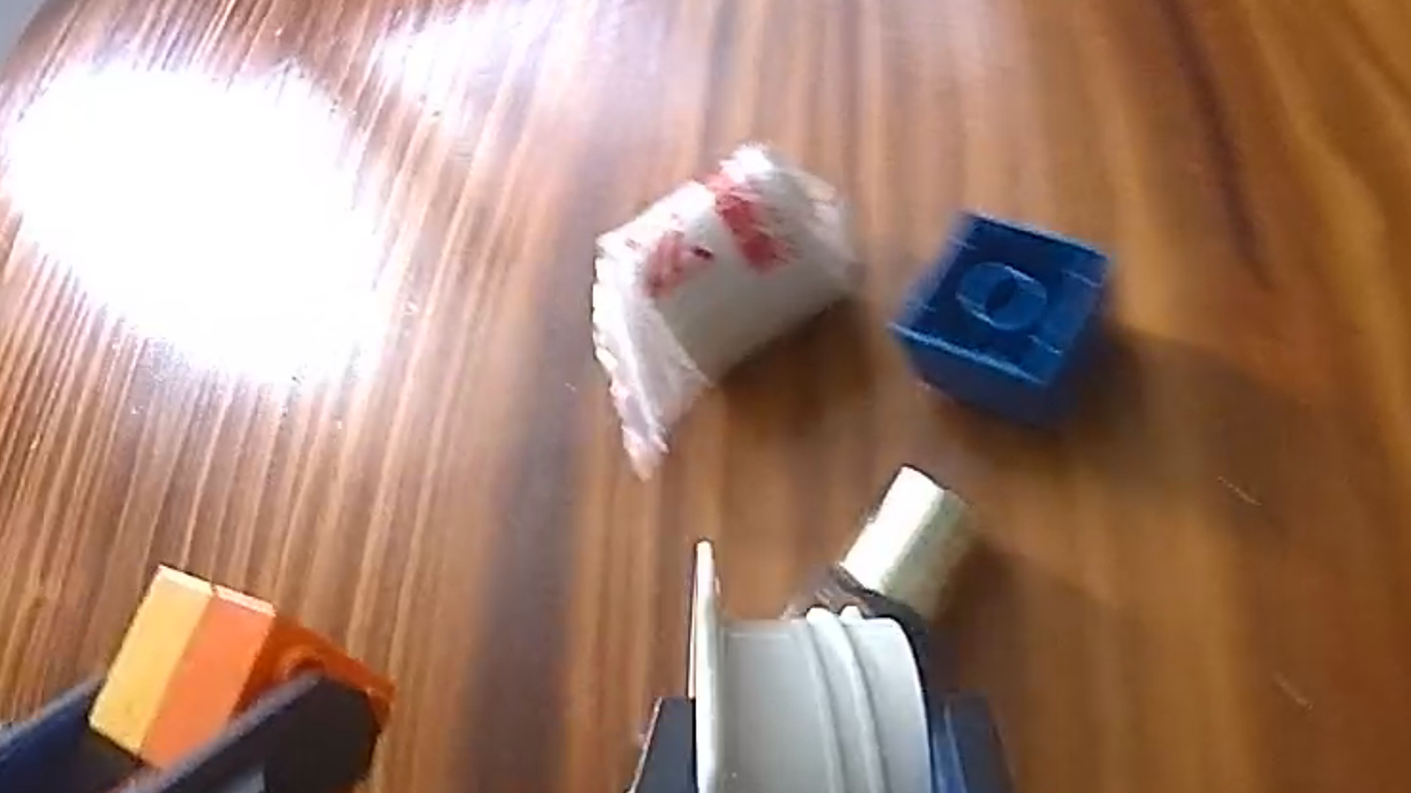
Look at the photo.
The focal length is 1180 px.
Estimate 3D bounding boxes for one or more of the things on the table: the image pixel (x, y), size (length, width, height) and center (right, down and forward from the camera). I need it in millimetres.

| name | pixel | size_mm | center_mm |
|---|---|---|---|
| blue toy brick | [1005, 325] | [35, 35, 23] | [61, -12, 226] |
| white wrapped candy | [729, 262] | [64, 33, 38] | [3, -18, 251] |

